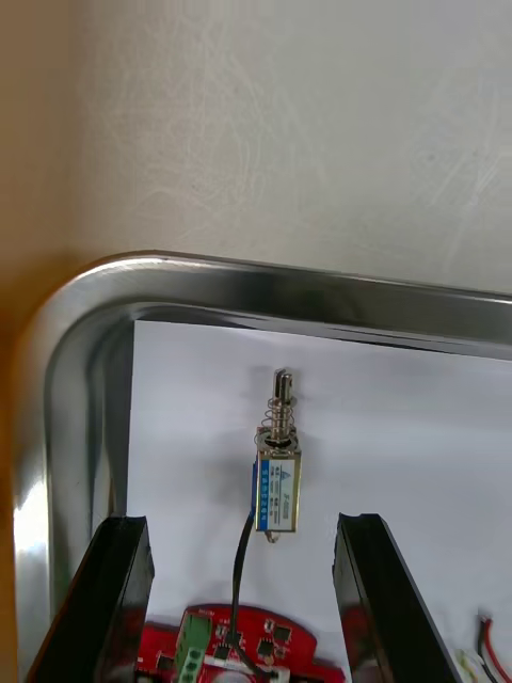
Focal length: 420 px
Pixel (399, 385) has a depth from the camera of 136 mm.
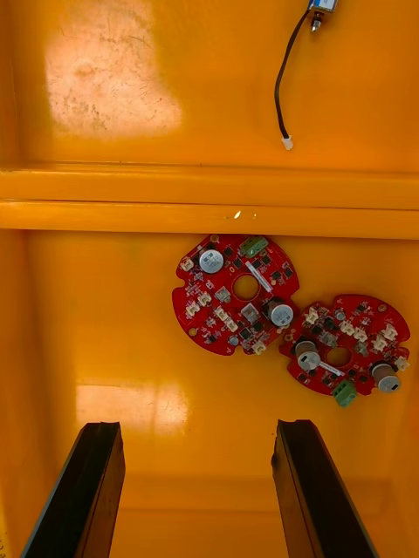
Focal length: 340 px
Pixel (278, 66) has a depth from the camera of 214 mm.
